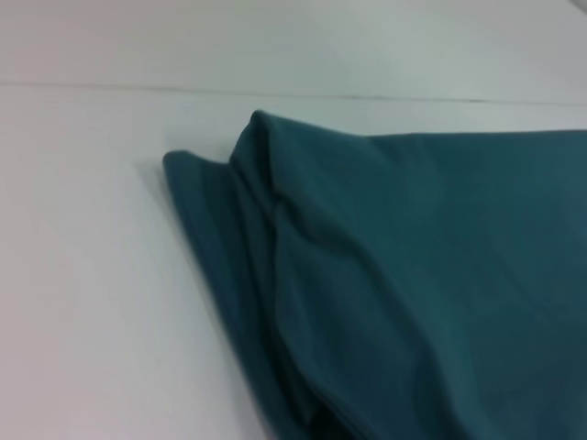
Operator: Is the point at (206,317) less than 60 centimetres from the camera? Yes or no?
Robot: yes
Operator: Check which of the point at (87,46) and the point at (233,415) is farther from the camera.
Robot: the point at (87,46)
Operator: Next, the distance between the point at (20,149) and the point at (233,415). Give it in centimeters. Write numbers in words.
Robot: seventeen centimetres
Operator: Which is nearer in depth, the point at (219,342) or the point at (20,149)?
Robot: the point at (219,342)
Operator: What's the straight distance from the point at (87,46) over to the point at (206,317) in centimeters? Write numbers in words.
Robot: twenty-one centimetres
Operator: Tell me the distance from the camera to the point at (71,347). Give it in centimeters. Write numbers in words.
Robot: twenty-one centimetres
